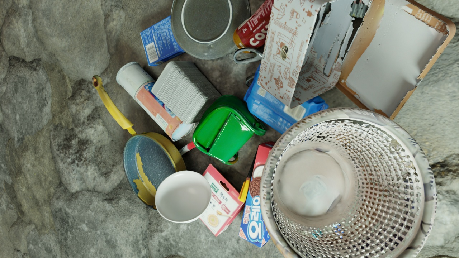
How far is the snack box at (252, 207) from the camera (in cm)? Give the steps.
Endpoints: (264, 142), (259, 247)
Actual size ~ 21.2 cm
Size in pixels = sqrt((264 - 259)**2 + (247 - 142)**2) = 105 px
Focal length ~ 330 px
Distance = focal length * actual size / size in pixels = 330 * 21.2 / 105 = 66.6 cm
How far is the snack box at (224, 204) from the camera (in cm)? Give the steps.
Endpoints: (202, 173), (239, 212)
Actual size ~ 11.9 cm
Size in pixels = sqrt((239 - 202)**2 + (212 - 173)**2) = 54 px
Distance = focal length * actual size / size in pixels = 330 * 11.9 / 54 = 72.7 cm
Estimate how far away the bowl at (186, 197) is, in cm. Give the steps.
Endpoints: (154, 197), (211, 197)
Actual size ~ 12.0 cm
Size in pixels = 211 - 154 = 57 px
Distance = focal length * actual size / size in pixels = 330 * 12.0 / 57 = 69.5 cm
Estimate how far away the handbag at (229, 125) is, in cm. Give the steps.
Endpoints: (197, 149), (245, 103)
Actual size ~ 13.6 cm
Size in pixels = sqrt((245 - 197)**2 + (149 - 103)**2) = 66 px
Distance = focal length * actual size / size in pixels = 330 * 13.6 / 66 = 68.0 cm
